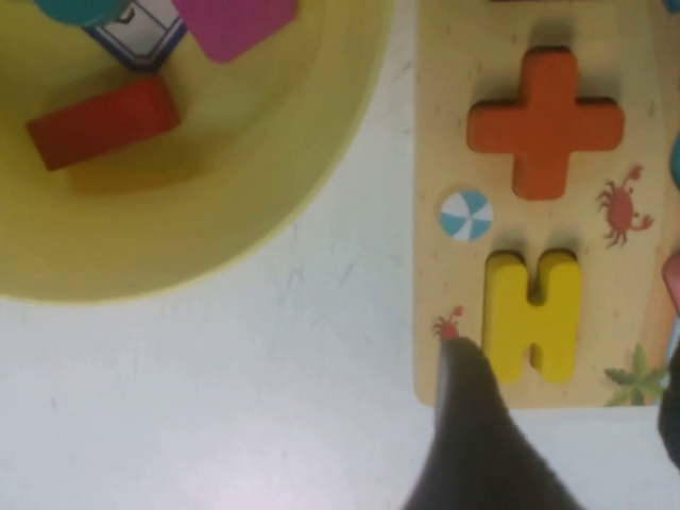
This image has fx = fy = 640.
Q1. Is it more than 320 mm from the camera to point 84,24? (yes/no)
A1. No.

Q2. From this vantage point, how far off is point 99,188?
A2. Estimated at 15.9 cm.

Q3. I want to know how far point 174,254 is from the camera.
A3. Close to 13.7 cm.

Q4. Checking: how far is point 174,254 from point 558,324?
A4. Approximately 10.1 cm.

